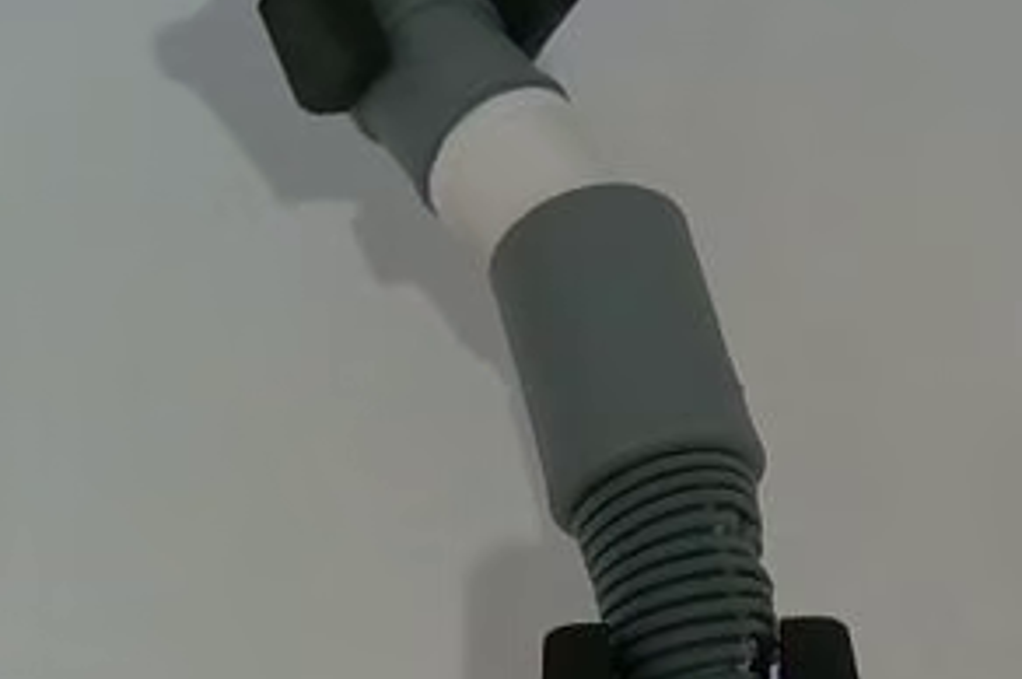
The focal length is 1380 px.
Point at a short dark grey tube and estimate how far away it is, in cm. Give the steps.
Pixel: (603, 288)
Endpoints: (581, 189), (650, 453)
Apparent size = sqrt((650 - 581)^2 + (453 - 189)^2) = 273 px
Real size ≈ 3.7 cm
Depth = focal length * real size / apparent size = 1380 * 3.7 / 273 = 18.7 cm
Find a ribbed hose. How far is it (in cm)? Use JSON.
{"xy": [673, 526], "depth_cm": 17.0}
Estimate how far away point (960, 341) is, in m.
0.35
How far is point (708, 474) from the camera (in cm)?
17.2
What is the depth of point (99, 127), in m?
0.32
